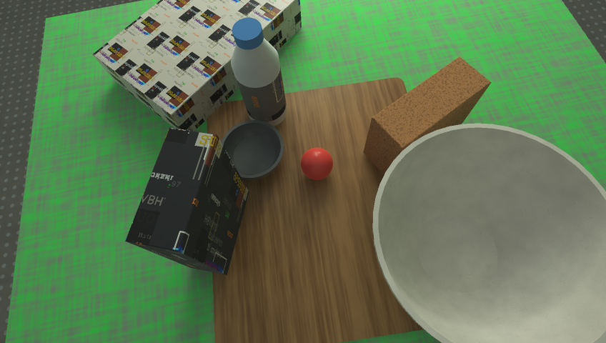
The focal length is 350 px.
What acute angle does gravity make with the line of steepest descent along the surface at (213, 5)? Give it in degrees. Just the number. 90
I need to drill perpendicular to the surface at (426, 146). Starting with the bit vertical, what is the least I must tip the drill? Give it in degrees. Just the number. 79
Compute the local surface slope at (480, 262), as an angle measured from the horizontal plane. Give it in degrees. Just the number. 0
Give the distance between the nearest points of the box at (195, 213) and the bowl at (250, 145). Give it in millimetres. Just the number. 9
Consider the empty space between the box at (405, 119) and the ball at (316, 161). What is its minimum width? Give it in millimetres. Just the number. 45
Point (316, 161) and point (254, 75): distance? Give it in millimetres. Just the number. 119
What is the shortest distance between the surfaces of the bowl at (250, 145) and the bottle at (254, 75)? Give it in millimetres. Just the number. 5
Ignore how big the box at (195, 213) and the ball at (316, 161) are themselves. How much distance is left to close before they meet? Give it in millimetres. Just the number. 70
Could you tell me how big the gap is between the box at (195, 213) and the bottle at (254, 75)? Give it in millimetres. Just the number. 94
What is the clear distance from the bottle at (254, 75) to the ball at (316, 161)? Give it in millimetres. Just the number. 67
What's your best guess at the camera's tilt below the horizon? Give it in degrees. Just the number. 67
